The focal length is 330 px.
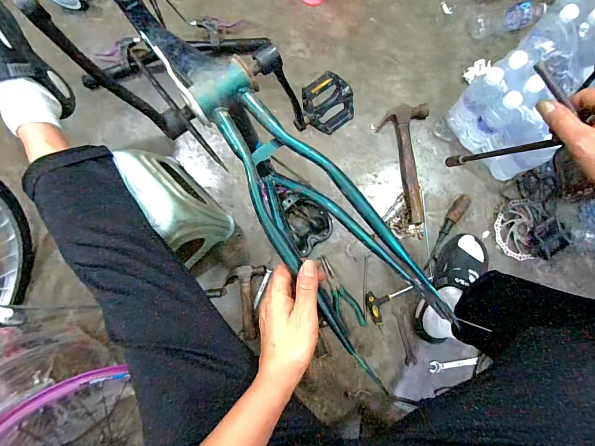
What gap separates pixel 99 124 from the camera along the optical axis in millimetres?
945

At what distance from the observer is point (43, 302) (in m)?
0.901

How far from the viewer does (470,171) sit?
0.839 metres

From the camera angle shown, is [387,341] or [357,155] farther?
[357,155]

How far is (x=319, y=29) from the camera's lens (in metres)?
0.920

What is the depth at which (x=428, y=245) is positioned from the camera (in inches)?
32.24

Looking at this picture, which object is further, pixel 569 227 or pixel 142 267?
pixel 569 227

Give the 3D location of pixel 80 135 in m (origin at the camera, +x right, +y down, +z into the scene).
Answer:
(-0.565, -0.232, 0.926)

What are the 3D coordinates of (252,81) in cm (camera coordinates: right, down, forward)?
(-4.7, -15.5, 36.5)

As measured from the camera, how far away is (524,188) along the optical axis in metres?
0.799

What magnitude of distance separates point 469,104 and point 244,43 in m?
0.597

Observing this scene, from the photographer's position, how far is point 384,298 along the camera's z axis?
795 millimetres

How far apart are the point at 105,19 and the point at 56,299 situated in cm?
76.7

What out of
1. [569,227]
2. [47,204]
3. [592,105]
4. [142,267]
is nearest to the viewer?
[592,105]

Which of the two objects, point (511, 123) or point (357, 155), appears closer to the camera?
point (511, 123)

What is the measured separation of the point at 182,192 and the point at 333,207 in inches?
13.84

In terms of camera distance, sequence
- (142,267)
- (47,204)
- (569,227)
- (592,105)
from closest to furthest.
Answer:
(592,105), (142,267), (47,204), (569,227)

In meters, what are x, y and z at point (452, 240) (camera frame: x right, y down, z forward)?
(0.387, 0.043, 0.786)

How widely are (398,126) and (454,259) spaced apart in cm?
36.8

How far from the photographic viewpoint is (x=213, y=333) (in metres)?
0.573

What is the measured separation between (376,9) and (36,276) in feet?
3.809

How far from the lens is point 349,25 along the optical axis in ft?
3.051

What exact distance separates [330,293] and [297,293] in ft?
1.556
